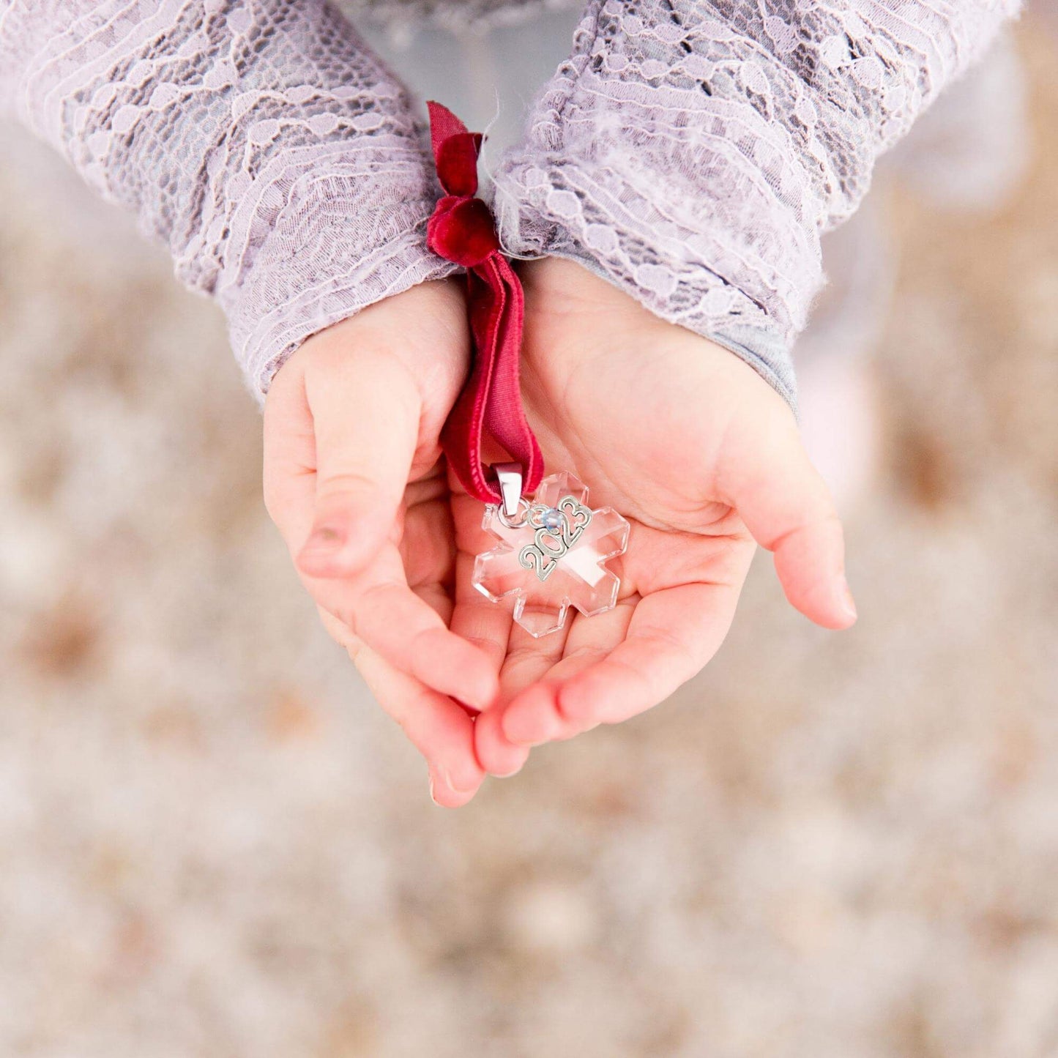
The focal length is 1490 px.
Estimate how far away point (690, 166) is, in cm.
27.4
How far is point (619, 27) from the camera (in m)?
0.289
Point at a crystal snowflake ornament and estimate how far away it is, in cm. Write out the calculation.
Pixel: (553, 556)
Edge pixels: (506, 604), (603, 507)
Size in the image = sqrt((603 - 506)^2 + (604 - 507)^2) = 137 px
Actual size: about 2.7 cm
Depth = focal length * actual size / size in the image = 1490 * 2.7 / 137 = 29.4 cm
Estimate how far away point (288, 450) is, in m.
0.275
